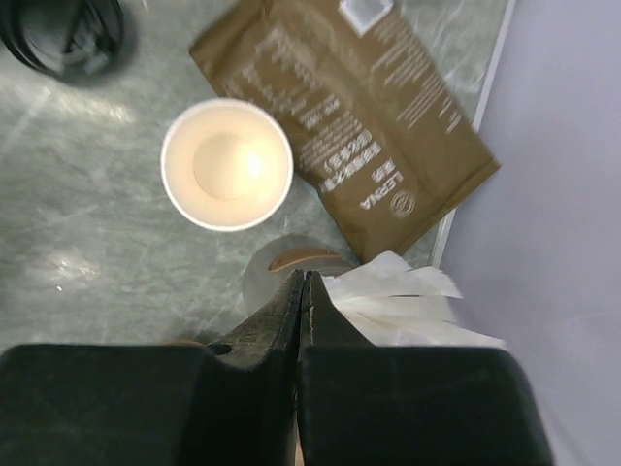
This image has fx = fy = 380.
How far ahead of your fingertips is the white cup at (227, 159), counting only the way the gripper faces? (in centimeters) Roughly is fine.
approximately 20 cm
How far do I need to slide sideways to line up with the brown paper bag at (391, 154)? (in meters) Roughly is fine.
right by 0.07 m
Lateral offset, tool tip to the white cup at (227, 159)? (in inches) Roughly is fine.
left by 3 in
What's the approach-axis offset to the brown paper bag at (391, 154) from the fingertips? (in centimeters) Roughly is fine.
approximately 20 cm
